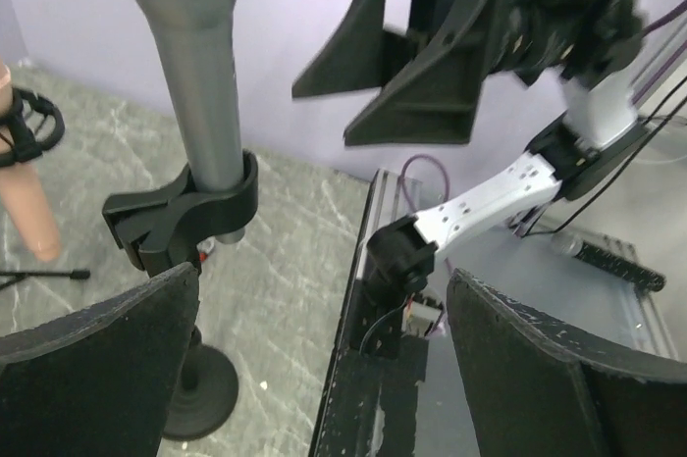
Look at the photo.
end effector lateral offset to the grey microphone at pixel (x=188, y=11): left: 5.3 cm
the grey microphone at pixel (x=188, y=11) approach depth from the fingertips: 8.6 cm
